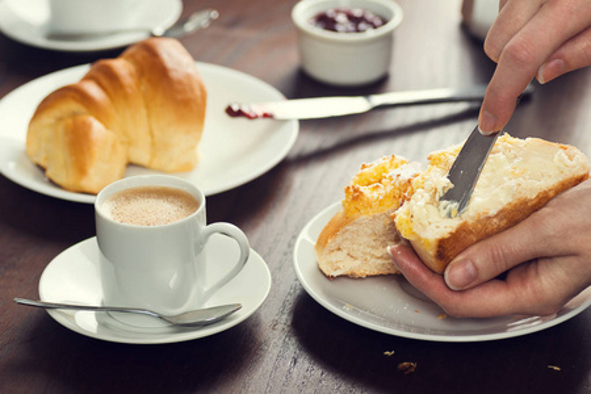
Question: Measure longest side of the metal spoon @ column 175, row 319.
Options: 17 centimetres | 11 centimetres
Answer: 11 centimetres

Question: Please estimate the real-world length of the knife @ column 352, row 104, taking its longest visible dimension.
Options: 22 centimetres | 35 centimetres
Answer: 22 centimetres

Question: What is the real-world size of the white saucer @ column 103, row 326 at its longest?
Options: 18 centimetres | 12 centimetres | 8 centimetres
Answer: 12 centimetres

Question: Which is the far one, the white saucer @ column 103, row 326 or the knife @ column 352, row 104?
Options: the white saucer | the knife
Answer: the knife

